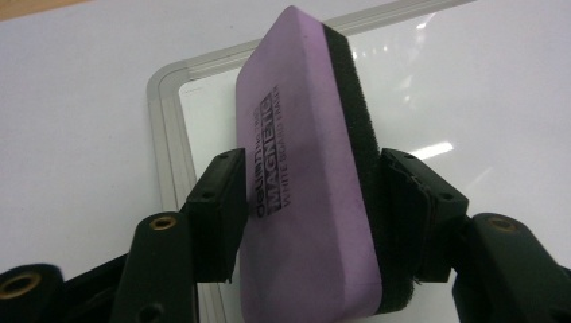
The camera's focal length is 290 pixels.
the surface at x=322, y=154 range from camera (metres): 0.08
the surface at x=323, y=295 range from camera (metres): 0.07
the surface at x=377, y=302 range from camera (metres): 0.07
